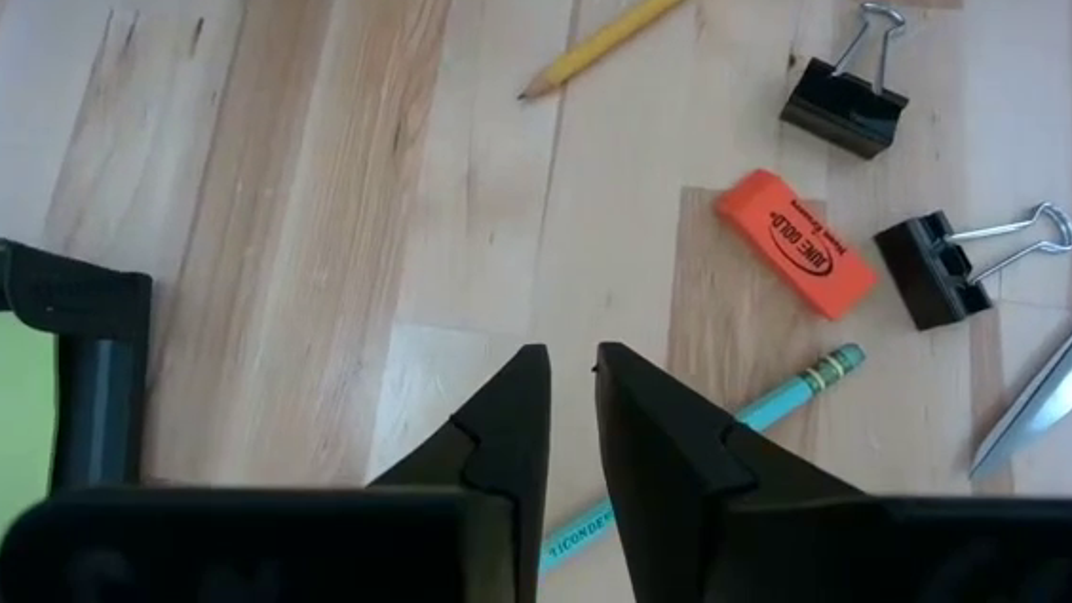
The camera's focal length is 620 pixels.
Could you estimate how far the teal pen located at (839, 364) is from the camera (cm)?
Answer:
About 18.0 cm from the camera.
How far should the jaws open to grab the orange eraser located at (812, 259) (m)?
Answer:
Best guess: 0.020 m.
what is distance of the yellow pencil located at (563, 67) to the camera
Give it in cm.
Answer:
The camera is 21.3 cm from the yellow pencil located at (563, 67).
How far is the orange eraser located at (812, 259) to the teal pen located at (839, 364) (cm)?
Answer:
Best guess: 3.2 cm.
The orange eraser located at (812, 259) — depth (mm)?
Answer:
Estimated at 186 mm.
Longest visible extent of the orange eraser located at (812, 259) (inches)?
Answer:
It's about 1.9 in long.
